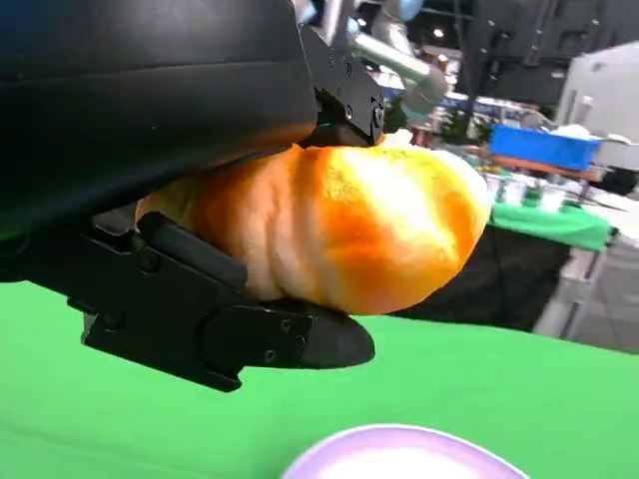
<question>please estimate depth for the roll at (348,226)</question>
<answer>10 centimetres</answer>
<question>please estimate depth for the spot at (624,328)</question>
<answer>97 centimetres</answer>
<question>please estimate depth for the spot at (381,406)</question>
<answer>34 centimetres</answer>
